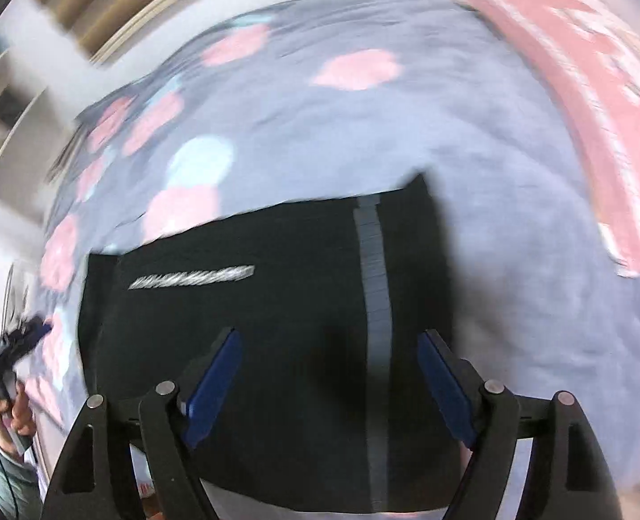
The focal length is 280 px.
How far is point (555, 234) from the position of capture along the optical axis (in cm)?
20.0

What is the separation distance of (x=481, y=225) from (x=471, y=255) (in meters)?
0.034

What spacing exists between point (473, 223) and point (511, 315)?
96 mm

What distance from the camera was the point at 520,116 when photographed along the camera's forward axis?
9.94 inches

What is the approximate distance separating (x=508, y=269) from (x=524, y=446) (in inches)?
6.74

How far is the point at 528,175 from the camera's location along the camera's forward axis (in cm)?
22.8

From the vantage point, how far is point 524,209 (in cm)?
21.9

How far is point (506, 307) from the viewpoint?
20.1cm

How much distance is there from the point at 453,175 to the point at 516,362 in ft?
0.651

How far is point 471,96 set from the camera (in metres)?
0.284

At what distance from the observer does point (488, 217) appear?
0.230 meters

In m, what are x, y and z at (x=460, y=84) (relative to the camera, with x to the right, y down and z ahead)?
(0.199, -0.255, 0.295)

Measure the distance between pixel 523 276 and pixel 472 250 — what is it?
58 mm

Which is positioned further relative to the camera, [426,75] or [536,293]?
[426,75]

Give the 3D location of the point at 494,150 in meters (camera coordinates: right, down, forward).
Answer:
(0.200, -0.128, 0.251)

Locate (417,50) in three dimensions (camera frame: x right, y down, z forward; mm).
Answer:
(159, -356, 341)

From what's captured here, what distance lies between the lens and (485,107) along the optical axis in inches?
10.69

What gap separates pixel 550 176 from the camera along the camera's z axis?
0.711 ft

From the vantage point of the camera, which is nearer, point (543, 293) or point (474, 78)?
point (543, 293)

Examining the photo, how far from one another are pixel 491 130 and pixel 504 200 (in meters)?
0.104
